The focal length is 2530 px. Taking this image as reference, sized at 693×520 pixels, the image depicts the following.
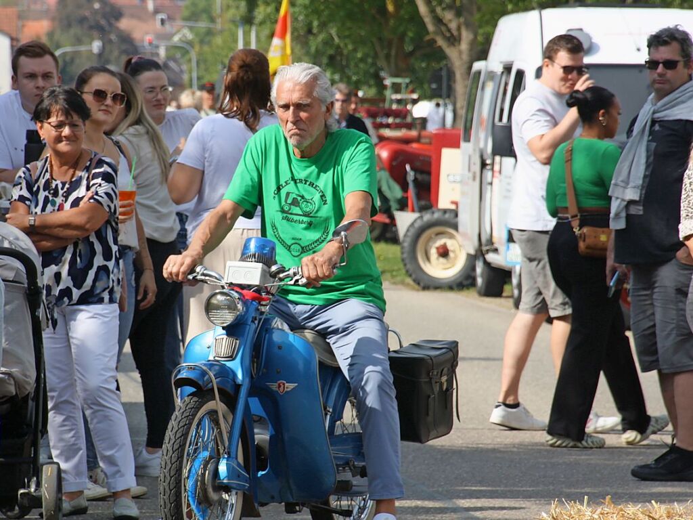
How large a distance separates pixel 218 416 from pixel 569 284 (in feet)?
19.1

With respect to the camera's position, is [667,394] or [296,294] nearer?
[296,294]

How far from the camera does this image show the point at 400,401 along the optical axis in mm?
10211

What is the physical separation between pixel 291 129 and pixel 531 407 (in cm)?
723

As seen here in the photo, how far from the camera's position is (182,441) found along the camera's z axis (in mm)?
8320

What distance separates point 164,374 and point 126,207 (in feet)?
5.21

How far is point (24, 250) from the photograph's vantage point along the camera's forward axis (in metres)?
9.66

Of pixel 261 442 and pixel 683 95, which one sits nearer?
pixel 261 442

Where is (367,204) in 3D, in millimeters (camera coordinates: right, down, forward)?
(77, -205, 9398)

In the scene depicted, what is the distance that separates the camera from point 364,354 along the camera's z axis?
9422mm

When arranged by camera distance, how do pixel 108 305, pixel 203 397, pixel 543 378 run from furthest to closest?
1. pixel 543 378
2. pixel 108 305
3. pixel 203 397

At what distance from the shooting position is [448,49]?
53406 millimetres

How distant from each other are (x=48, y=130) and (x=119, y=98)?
149cm

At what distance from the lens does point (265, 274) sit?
8.87m

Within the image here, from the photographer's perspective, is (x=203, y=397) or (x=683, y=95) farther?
(x=683, y=95)

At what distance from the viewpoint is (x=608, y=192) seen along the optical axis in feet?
43.5

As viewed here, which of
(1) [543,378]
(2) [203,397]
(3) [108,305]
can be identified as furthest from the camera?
(1) [543,378]

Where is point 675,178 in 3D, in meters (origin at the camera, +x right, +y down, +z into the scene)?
(1.67, -0.41, 12.83)

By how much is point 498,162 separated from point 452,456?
11.6 meters

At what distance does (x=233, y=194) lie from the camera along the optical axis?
9.87 m

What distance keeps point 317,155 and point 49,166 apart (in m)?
1.80

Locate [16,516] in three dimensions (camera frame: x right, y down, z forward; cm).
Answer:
(-122, 95, 937)

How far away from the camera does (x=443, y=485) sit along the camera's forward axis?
41.3ft
